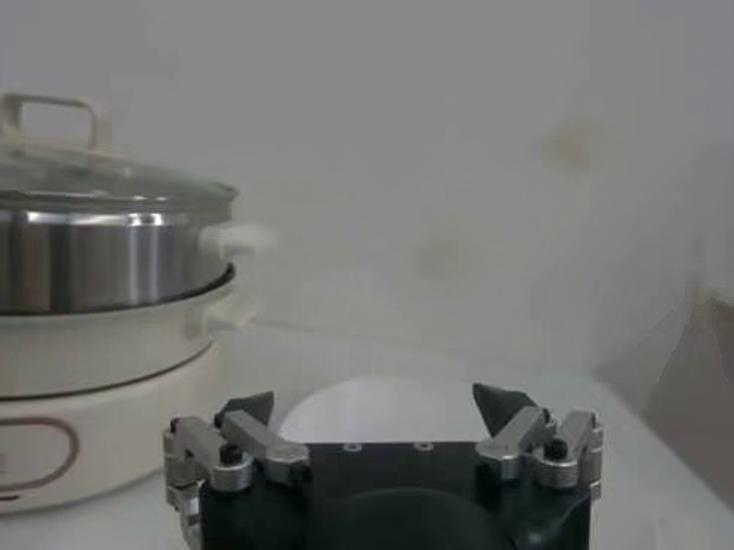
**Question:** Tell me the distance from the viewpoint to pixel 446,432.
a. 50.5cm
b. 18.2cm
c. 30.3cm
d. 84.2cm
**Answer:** a. 50.5cm

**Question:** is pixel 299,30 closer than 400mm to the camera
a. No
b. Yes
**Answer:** a. No

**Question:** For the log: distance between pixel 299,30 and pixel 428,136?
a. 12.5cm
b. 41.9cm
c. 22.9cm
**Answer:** c. 22.9cm

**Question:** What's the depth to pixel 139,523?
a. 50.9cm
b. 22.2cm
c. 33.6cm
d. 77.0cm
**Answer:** c. 33.6cm

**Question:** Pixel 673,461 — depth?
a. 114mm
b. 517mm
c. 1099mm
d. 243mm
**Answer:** b. 517mm

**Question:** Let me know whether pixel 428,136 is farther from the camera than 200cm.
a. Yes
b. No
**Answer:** b. No

